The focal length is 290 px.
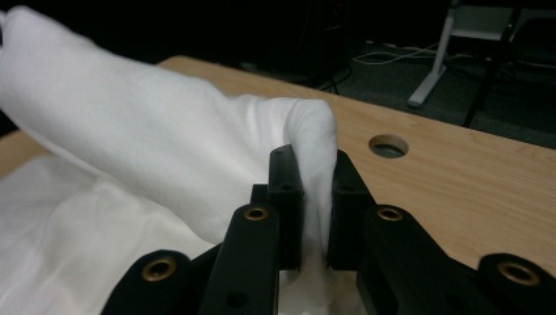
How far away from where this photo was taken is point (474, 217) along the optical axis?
0.28 metres

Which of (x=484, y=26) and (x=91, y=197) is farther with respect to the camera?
(x=484, y=26)

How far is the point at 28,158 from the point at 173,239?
0.35m

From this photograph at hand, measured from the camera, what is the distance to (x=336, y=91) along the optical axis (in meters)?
1.70

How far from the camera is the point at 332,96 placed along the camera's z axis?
47.7cm

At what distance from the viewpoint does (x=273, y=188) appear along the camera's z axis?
0.259ft

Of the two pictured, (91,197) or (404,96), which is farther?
(404,96)

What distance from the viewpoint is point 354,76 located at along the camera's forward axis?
5.998ft

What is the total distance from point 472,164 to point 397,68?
172.5 centimetres

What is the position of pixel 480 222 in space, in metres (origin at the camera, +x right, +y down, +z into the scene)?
(0.195, 0.063, 0.272)

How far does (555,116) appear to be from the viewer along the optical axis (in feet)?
4.22

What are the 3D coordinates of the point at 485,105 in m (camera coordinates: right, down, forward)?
(1.039, -0.257, 1.411)

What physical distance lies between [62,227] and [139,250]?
9.8 cm

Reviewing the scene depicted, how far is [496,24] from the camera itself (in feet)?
4.71

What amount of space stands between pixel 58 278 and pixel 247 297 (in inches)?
11.20

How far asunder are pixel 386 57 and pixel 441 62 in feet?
1.49

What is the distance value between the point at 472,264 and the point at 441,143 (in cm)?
16.7

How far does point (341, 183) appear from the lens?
0.274 feet

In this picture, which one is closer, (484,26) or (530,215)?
(530,215)

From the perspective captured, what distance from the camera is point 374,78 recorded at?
1.79m

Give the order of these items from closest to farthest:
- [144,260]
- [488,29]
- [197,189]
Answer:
[144,260]
[197,189]
[488,29]

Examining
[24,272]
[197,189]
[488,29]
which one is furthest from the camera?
[488,29]

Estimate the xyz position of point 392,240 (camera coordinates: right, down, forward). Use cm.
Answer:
(2.5, 1.8, 6.3)
